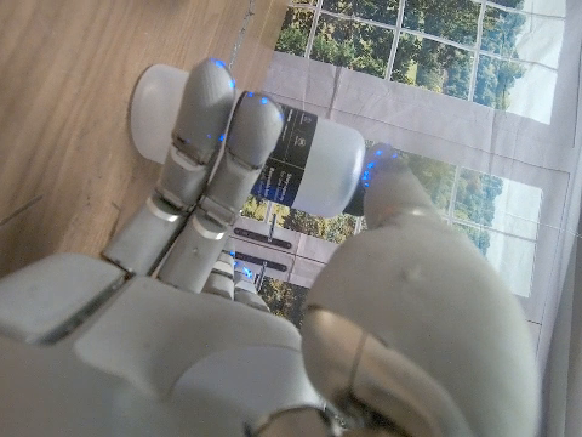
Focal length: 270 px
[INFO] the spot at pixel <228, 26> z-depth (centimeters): 29.5
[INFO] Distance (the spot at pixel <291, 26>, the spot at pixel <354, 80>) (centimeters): 19.3
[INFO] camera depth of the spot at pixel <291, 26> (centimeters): 66.0
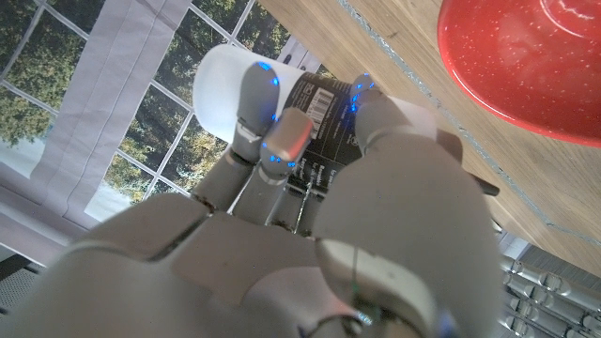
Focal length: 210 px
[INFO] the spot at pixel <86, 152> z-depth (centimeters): 56.0
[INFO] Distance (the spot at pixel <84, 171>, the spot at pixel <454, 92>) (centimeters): 86.2
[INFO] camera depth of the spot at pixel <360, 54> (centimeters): 39.6
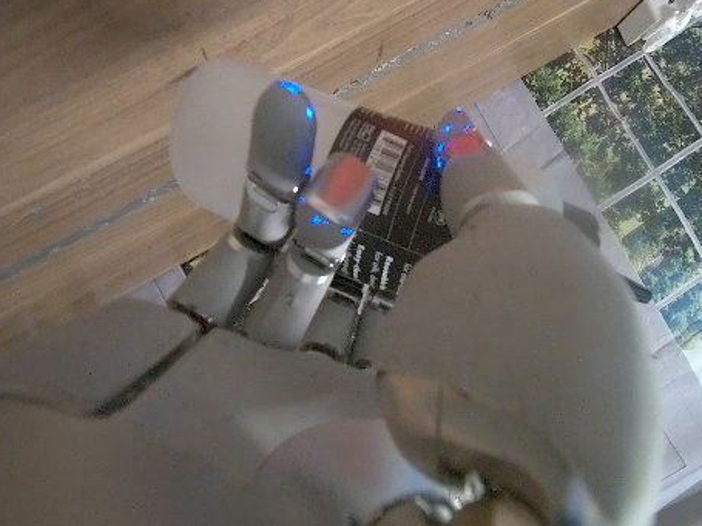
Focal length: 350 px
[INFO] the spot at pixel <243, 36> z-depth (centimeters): 25.0
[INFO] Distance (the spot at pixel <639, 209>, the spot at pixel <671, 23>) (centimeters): 30.7
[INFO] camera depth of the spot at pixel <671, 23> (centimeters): 57.0
